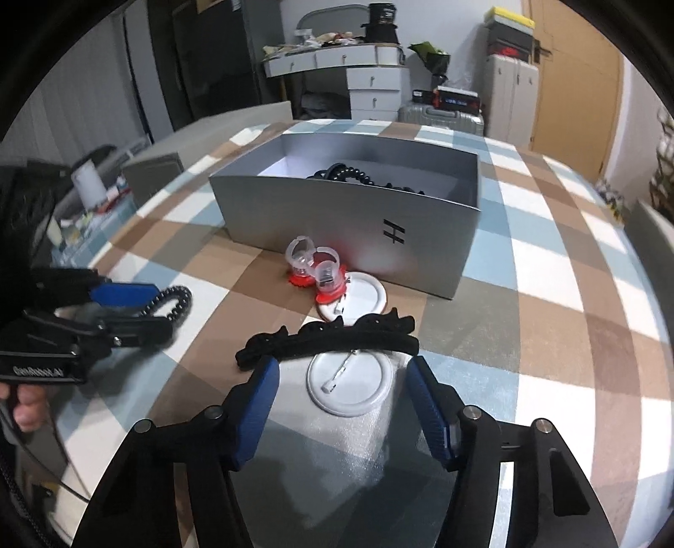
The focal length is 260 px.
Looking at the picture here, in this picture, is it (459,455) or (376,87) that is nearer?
(459,455)

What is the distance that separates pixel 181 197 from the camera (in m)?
0.300

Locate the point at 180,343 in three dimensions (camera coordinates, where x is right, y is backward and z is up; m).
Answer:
(-0.108, -0.144, -0.033)

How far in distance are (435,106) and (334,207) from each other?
1.380m

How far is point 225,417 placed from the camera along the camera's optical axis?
0.069m

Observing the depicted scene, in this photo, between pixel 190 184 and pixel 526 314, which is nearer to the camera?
pixel 526 314

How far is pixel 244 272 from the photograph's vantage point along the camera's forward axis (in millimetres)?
182

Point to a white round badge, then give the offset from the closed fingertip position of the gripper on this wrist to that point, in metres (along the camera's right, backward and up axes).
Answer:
(350,380), offset (0.002, 0.005, -0.007)

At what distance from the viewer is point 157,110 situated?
5.666 feet

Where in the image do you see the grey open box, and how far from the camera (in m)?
(337, 219), 0.145 m

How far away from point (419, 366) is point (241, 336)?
103 mm

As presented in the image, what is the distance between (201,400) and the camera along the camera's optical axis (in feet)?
0.393

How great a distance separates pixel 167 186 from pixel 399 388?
0.447 metres

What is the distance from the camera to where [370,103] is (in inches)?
52.36

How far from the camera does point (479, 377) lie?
118mm

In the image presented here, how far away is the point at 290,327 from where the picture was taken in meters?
0.148

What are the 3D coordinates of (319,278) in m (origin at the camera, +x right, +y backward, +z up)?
(-0.014, -0.149, 0.008)

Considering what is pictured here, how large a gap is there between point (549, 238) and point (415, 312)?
171mm

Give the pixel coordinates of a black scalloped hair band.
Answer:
[329, 337]

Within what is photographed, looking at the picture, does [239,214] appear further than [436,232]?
Yes
